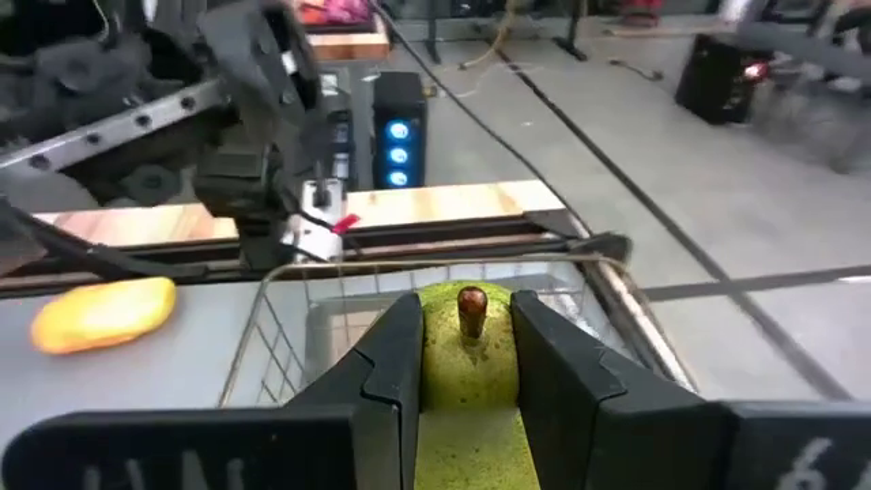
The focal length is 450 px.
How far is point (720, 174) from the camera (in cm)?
230.1
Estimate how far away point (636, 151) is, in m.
2.478
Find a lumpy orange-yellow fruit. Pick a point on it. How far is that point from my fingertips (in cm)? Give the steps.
Where the fingertips would meet: at (475, 316), depth: about 10.9 cm
Lumpy orange-yellow fruit: at (101, 315), depth: about 39.8 cm
Ahead = object depth - fingertip depth = 39.8 - 10.9 = 28.9 cm
Right of the fingertips: about -31.0 cm
Down from the fingertips: about 4.9 cm
Distance = sqrt(ahead^2 + right^2 + down^2) = sqrt(28.9^2 + (-31.0)^2 + 4.9^2) = 42.7 cm
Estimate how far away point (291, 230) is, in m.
0.497
